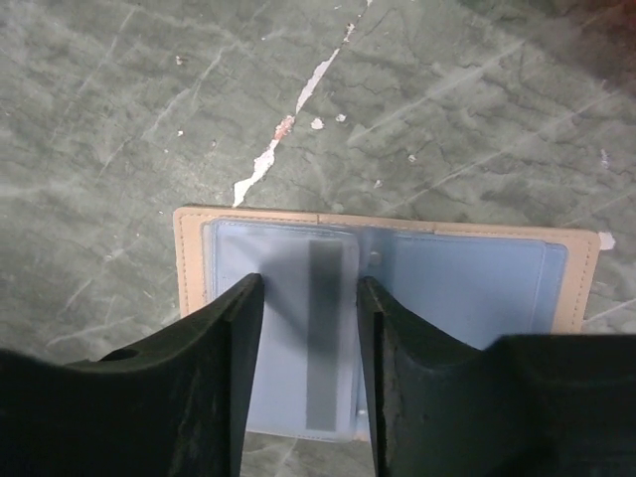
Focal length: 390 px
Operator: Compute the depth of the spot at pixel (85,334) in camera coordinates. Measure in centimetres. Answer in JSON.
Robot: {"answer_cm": 18.5}
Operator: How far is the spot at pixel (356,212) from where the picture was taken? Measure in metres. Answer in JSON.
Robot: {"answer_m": 0.148}
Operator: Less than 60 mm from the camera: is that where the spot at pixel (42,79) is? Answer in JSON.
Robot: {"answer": false}
